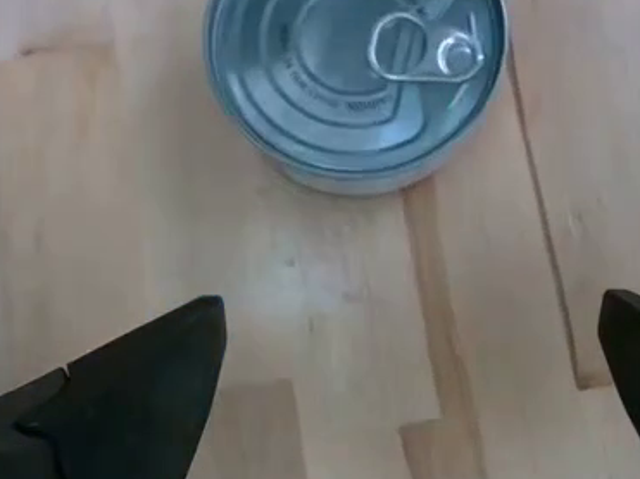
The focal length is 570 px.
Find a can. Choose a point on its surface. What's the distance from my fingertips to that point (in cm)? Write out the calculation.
Where the fingertips would meet: at (426, 329), depth ≈ 10.9 cm
Can: at (356, 52), depth ≈ 16.3 cm
Ahead = object depth − fingertip depth = 16.3 − 10.9 = 5.4 cm
Right of the fingertips ≈ -1.5 cm
Down from the fingertips ≈ -7.1 cm
Total distance = √(ahead² + right² + down²) = √(5.4² + (-1.5)² + (-7.1)²) = 9.0 cm
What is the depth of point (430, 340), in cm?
17.9
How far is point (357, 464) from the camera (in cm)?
17.4
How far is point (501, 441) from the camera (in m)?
0.175
